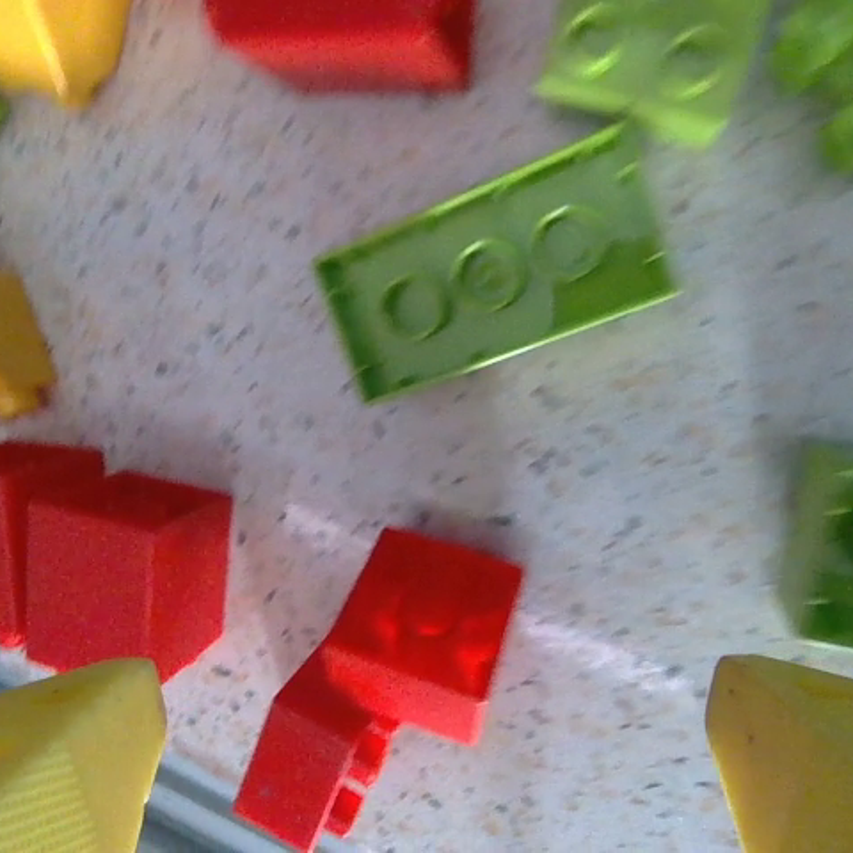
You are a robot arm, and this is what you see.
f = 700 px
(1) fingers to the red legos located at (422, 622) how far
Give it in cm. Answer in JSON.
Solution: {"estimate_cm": 4.3}
